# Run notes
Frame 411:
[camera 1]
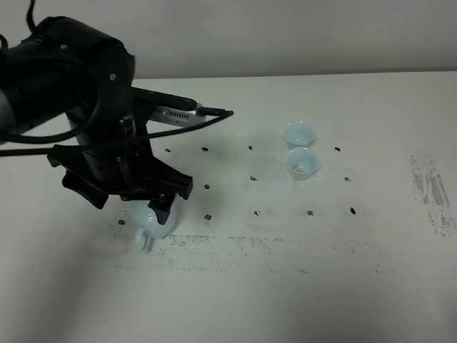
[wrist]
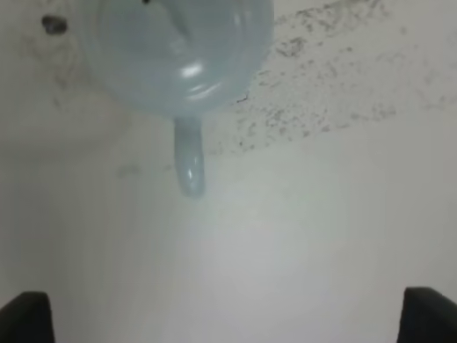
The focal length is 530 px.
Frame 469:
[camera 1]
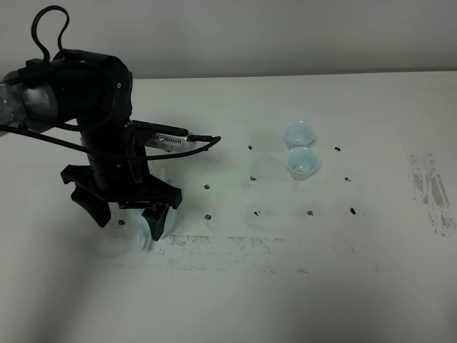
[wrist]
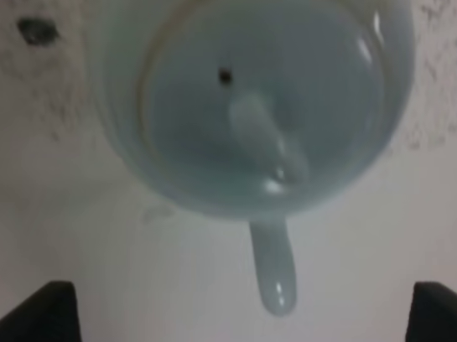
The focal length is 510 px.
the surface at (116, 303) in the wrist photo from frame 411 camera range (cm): 30
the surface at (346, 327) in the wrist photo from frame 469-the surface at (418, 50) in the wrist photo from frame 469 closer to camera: surface at (418, 50) in the wrist photo from frame 469
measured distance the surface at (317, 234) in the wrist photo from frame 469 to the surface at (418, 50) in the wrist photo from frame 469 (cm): 8
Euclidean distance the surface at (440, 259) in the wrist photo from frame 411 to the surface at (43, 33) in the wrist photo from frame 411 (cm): 23
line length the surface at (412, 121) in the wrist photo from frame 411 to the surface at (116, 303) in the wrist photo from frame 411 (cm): 19
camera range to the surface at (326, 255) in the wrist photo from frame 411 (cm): 29
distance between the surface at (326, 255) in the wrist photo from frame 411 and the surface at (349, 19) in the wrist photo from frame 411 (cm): 12
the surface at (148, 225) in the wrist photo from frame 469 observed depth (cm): 21
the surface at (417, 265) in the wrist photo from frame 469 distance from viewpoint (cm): 23
